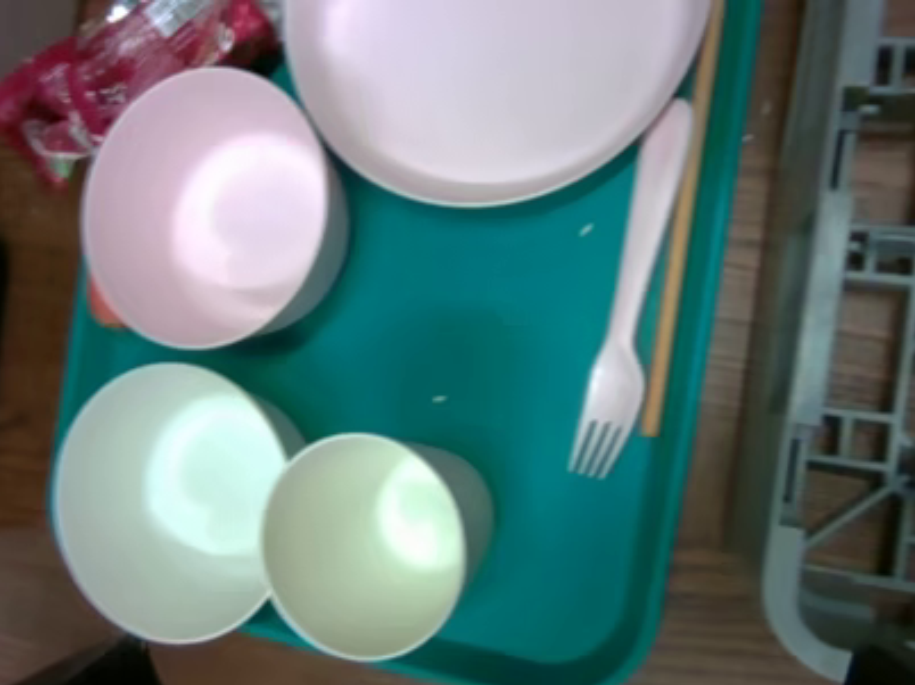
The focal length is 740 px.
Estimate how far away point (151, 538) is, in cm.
35.1
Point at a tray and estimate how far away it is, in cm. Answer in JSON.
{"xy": [442, 351], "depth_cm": 33.4}
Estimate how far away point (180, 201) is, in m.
0.36
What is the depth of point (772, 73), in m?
0.30
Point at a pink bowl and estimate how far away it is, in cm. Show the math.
Pixel: (215, 215)
Endpoints: (91, 270), (323, 154)
Size in the image = √((323 − 91)² + (270 − 154)²) = 259 px
Real size ≈ 11.5 cm
Depth = focal length × real size ÷ size in the image = 740 × 11.5 ÷ 259 = 32.9 cm
